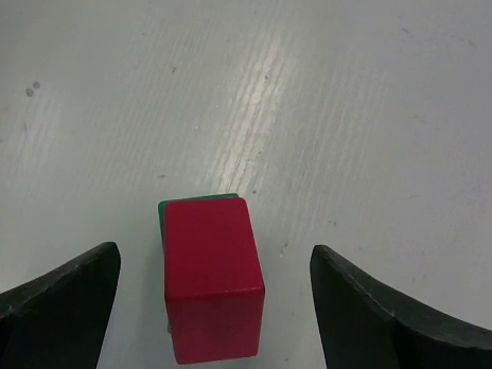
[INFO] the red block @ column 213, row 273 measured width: 2.9 cm
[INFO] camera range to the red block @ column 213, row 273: 12.6 cm
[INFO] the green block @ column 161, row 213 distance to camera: 15.3 cm
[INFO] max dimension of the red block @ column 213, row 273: 5.5 cm
